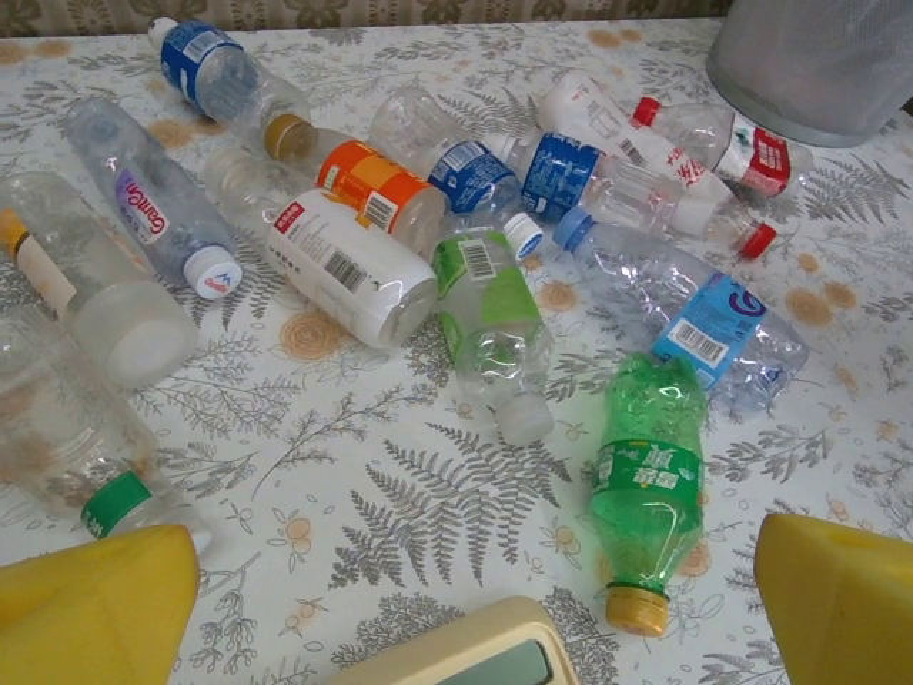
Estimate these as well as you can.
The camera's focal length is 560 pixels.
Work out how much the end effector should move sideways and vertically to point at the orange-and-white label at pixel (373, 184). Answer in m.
0.064 m left; 0.002 m up
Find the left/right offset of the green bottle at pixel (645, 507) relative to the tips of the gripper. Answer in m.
0.095 m right
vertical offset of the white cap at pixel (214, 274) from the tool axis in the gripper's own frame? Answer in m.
0.043 m down
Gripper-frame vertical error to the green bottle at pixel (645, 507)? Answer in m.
0.134 m down
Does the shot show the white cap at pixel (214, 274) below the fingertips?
no
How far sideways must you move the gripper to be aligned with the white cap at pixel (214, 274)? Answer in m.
0.161 m left
